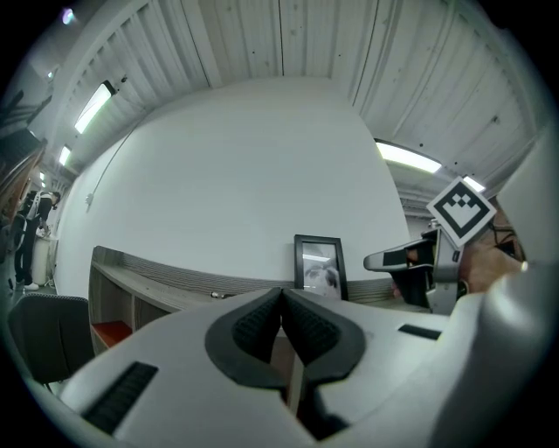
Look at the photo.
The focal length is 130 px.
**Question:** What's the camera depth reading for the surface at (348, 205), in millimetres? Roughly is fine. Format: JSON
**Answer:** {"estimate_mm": 337}

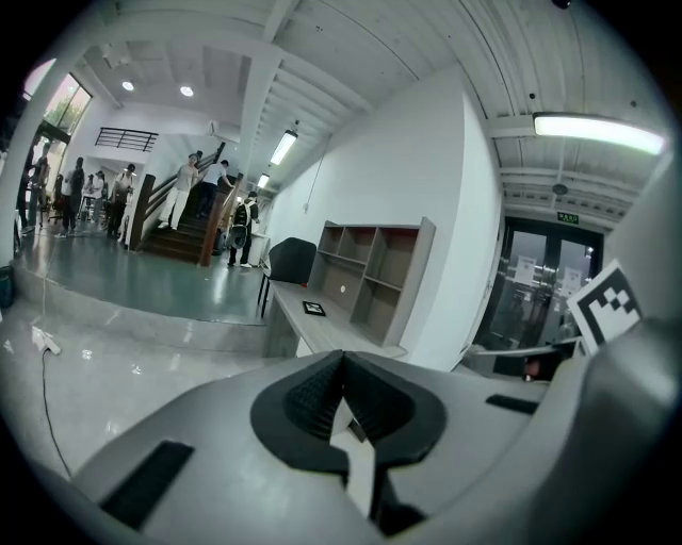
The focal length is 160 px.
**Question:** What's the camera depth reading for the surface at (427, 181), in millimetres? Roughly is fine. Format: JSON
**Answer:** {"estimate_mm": 749}

